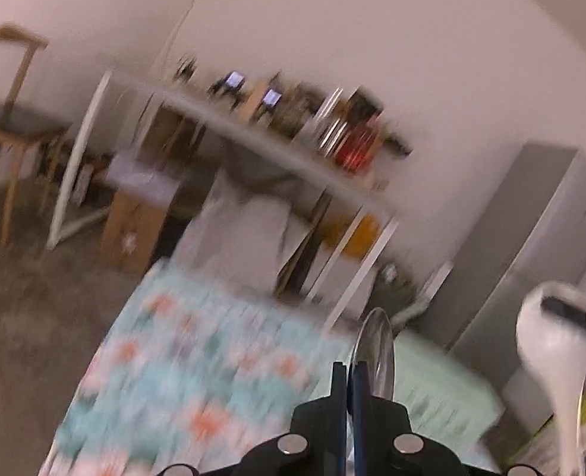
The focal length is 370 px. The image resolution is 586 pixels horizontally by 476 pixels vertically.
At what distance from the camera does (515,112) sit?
217.0 cm

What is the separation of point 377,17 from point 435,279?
182.6cm

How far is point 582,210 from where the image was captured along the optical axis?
170.5 centimetres

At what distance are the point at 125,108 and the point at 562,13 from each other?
3178 millimetres

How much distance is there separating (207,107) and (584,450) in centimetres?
196.7

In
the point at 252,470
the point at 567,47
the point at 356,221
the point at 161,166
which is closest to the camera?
the point at 252,470

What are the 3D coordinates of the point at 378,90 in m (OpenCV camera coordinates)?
(0.518, -0.963, 2.180)

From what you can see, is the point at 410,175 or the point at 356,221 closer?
the point at 356,221

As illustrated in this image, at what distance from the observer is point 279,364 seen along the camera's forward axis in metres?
0.41

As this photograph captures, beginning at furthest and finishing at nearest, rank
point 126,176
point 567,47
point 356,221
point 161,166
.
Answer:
point 567,47
point 356,221
point 161,166
point 126,176

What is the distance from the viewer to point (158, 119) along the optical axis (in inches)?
67.30

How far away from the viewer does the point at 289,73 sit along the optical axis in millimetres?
2177

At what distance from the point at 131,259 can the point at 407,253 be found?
177.8cm

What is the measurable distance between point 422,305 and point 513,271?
68.4cm

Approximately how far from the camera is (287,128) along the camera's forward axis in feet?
4.49

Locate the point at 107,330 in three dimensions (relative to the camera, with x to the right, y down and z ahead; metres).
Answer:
(-0.586, 0.264, 1.008)

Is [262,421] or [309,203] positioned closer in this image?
[262,421]

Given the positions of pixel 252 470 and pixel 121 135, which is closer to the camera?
pixel 252 470

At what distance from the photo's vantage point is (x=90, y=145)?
6.353 ft

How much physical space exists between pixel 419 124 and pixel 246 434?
230.5 centimetres

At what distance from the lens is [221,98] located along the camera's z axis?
1493mm

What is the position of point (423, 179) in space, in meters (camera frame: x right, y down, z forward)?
(0.851, -0.407, 2.301)

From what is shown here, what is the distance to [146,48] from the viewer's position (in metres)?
1.98
